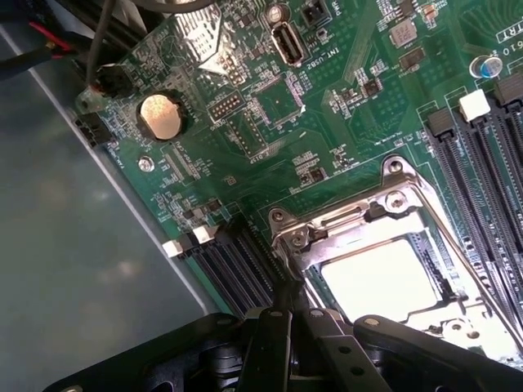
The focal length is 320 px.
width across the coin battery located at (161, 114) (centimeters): 2.0
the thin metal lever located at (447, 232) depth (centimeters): 11.9
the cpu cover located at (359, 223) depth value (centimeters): 13.7
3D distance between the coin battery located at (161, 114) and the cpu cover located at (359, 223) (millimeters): 98
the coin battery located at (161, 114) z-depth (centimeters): 14.1
